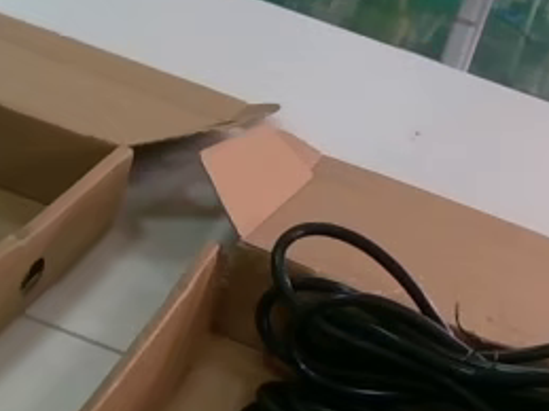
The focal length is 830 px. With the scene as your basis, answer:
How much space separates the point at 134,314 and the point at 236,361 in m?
0.055

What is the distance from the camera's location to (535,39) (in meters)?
3.197

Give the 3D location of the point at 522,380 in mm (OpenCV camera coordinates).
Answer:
(101, 71, 327)

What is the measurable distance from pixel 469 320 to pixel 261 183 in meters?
0.142

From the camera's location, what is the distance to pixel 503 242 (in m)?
0.509

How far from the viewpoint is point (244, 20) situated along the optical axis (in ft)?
2.674

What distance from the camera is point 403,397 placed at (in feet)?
1.170

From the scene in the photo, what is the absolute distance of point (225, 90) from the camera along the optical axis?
666 millimetres

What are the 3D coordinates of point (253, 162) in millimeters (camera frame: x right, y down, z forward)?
(-10, -24, 464)

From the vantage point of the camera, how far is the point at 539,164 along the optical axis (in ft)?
2.190

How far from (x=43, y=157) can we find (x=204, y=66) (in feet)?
0.859

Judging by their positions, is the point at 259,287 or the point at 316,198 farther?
the point at 316,198

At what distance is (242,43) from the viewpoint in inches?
29.90

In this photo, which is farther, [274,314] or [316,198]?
[316,198]

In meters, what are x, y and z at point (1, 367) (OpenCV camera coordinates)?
(-0.113, 0.068, 0.367)

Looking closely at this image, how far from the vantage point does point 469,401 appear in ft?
1.110

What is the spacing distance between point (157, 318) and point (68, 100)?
0.234 metres

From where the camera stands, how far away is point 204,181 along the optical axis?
53.2 centimetres

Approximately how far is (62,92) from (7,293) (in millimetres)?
203

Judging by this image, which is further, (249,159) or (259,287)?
(249,159)

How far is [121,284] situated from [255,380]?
3.49 inches
